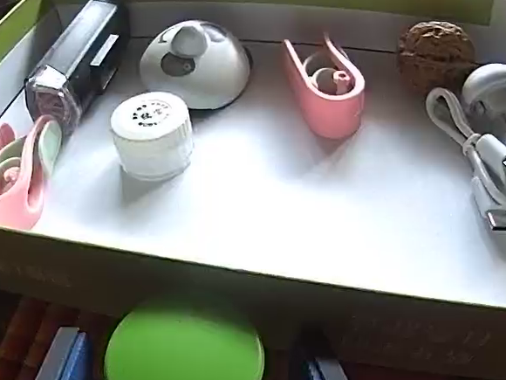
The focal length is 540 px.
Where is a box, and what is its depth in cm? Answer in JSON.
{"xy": [361, 238], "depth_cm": 15.4}
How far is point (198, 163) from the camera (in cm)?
18.4
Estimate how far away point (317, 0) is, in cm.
20.4
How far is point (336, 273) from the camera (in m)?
0.147
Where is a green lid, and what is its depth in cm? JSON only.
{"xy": [181, 368], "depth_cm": 10.5}
